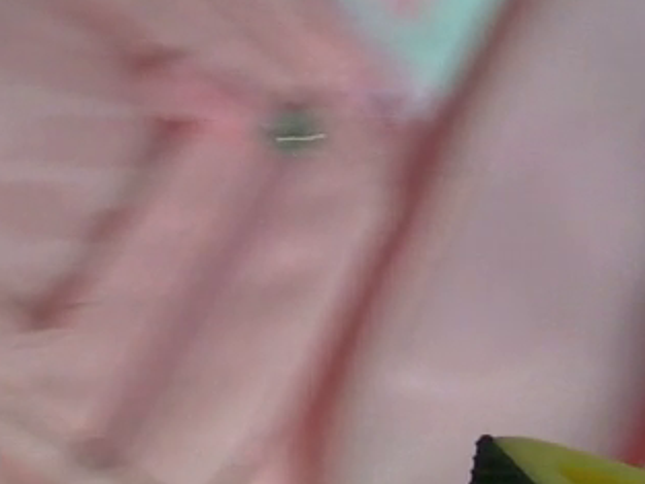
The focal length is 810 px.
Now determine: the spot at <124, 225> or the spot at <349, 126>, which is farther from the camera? The spot at <349, 126>.
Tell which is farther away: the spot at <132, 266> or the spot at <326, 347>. The spot at <326, 347>.
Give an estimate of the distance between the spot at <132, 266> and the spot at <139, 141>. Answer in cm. 3.0 cm.
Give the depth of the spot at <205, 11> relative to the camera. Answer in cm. 19.6 cm.
